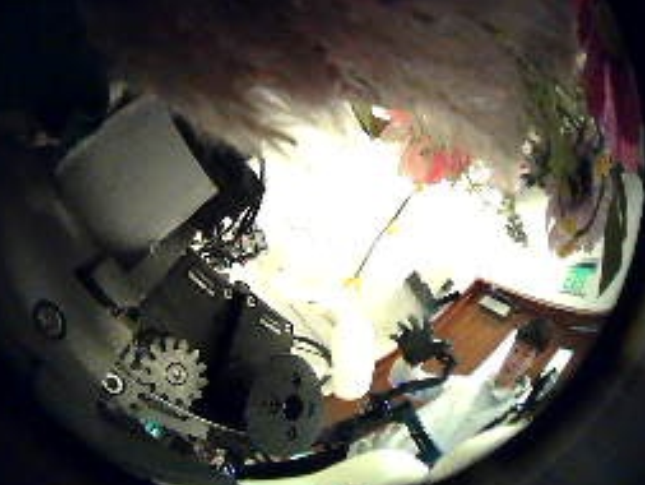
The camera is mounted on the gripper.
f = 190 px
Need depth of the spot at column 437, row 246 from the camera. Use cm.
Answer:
143 cm.
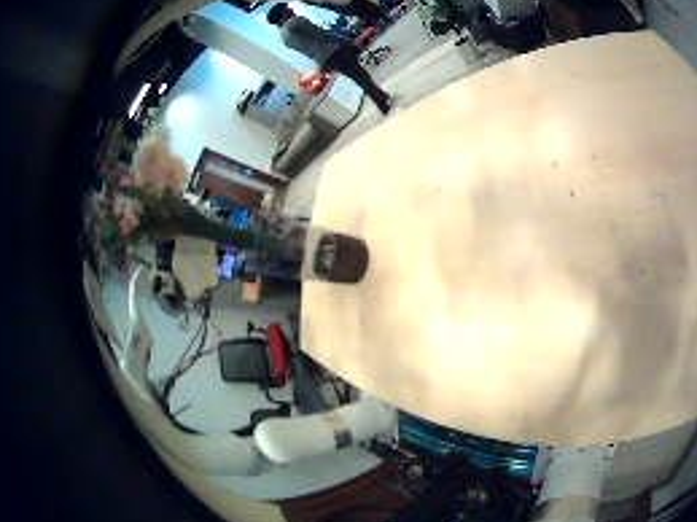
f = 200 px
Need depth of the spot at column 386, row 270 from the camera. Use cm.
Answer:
44 cm.
